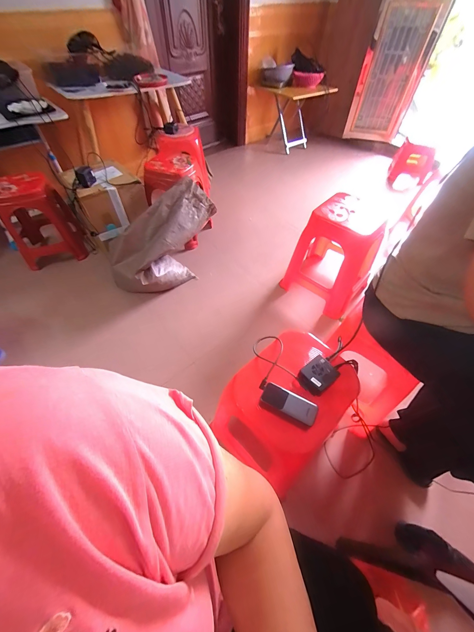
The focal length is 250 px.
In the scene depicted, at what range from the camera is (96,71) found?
4.685 feet

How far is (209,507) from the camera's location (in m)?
0.19

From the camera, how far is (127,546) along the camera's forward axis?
134 millimetres

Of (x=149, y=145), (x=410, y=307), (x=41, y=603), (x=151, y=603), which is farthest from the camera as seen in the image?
(x=149, y=145)

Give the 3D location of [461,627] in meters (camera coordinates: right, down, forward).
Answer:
(0.610, 0.846, 0.690)

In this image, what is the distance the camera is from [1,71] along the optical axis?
1.12 metres

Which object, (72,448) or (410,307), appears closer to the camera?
(72,448)

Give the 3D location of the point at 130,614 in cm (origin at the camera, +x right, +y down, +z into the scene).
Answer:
(-5.8, 16.1, 13.7)

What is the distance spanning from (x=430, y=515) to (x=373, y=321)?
2.230ft

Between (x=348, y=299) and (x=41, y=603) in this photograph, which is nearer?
(x=41, y=603)

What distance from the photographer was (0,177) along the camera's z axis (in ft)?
4.53

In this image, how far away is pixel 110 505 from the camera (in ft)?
0.42

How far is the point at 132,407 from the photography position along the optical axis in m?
0.17

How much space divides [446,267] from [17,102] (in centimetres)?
189.8

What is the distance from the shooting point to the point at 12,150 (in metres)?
1.33

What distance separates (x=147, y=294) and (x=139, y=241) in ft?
0.98

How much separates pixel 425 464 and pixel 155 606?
101.6 centimetres

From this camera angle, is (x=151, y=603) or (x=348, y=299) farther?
(x=348, y=299)

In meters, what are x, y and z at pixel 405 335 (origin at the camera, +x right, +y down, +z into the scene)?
(0.575, 0.068, 0.869)

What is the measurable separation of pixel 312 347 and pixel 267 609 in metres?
0.56

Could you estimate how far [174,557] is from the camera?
0.17m

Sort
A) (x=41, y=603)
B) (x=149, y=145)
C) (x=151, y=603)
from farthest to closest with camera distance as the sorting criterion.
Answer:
1. (x=149, y=145)
2. (x=151, y=603)
3. (x=41, y=603)

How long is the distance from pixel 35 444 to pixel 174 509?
0.325 feet
